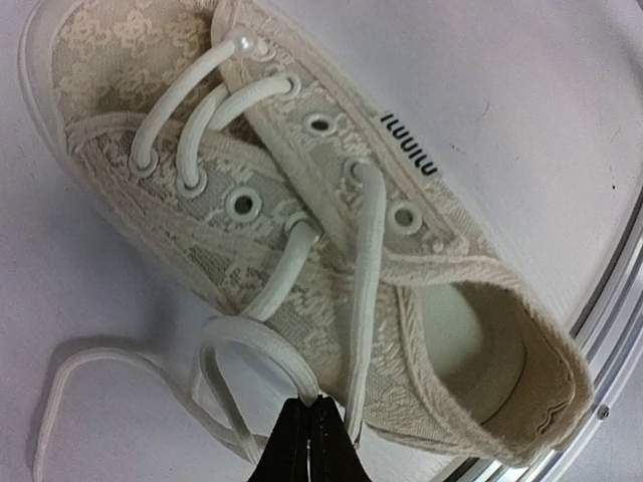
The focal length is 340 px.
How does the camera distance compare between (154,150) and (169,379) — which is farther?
(169,379)

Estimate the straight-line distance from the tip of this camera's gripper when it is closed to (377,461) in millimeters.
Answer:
93

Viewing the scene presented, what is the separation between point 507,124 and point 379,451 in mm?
189

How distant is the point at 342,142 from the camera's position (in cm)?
8.3

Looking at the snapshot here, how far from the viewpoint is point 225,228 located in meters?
0.081

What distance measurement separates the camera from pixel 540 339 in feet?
0.282

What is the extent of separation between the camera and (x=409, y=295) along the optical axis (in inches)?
2.99

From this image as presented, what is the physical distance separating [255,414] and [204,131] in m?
0.121

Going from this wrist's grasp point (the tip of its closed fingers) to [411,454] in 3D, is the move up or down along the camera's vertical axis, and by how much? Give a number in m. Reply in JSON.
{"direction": "down", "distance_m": 0.066}

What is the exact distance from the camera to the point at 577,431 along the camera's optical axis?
6.8 centimetres

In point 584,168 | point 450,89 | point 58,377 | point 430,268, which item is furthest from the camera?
point 584,168

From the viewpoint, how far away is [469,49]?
0.158m

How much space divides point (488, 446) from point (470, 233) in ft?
0.191

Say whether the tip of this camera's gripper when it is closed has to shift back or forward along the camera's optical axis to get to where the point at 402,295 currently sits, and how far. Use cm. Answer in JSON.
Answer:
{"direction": "back", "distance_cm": 1.8}

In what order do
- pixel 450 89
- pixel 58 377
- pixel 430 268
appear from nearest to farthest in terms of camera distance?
pixel 430 268 → pixel 58 377 → pixel 450 89

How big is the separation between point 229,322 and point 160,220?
0.032 metres

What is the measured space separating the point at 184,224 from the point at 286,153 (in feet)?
0.101

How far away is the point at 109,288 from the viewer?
126 mm

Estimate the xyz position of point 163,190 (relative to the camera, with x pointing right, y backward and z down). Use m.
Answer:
(-0.039, -0.082, -0.011)

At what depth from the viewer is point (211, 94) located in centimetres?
8.2

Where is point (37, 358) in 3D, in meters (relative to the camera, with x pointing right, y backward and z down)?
(-0.130, -0.118, 0.059)

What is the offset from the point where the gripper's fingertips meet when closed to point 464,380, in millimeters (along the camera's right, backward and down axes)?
(50, -6, -3)

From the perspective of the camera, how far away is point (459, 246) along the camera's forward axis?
76mm

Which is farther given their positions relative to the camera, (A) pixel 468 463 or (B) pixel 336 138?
(A) pixel 468 463

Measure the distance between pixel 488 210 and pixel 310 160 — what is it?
12.1 centimetres

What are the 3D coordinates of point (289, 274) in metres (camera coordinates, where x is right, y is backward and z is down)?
(-0.005, -0.078, 0.009)

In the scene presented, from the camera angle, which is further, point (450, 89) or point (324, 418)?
point (450, 89)
